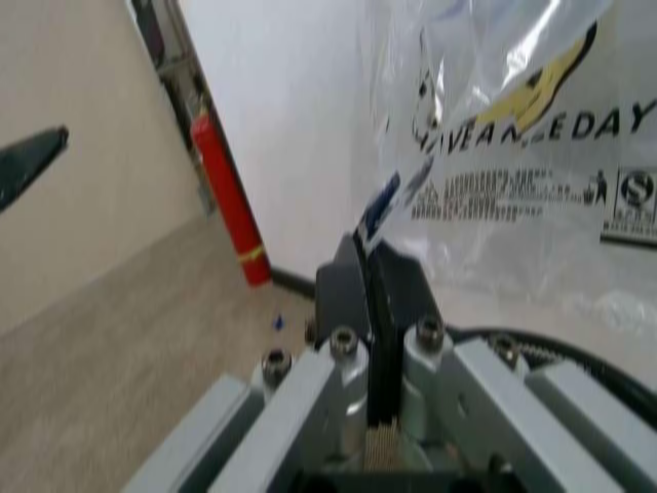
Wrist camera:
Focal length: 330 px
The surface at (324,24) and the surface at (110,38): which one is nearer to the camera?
the surface at (324,24)
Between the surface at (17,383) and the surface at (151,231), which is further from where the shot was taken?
the surface at (151,231)
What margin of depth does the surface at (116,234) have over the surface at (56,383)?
about 2.3 feet
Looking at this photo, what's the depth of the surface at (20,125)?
about 5.1 feet
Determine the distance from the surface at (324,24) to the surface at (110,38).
about 5.3 feet
